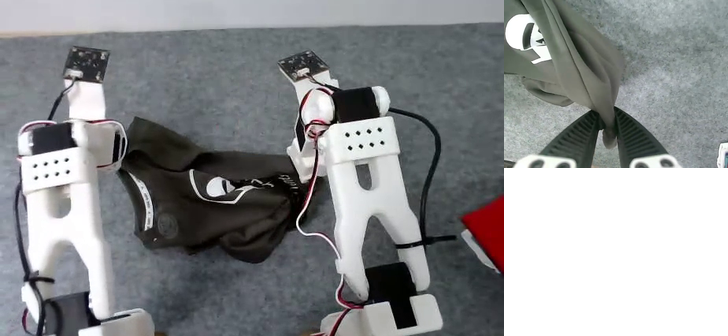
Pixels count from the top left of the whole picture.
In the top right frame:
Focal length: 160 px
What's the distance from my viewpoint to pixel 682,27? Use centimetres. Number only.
21.1
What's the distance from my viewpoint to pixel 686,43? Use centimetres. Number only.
21.8
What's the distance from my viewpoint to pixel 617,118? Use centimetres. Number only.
11.8
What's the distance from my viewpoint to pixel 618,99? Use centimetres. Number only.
24.3
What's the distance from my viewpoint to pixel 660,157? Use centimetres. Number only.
7.6
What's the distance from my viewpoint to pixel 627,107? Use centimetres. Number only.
24.7
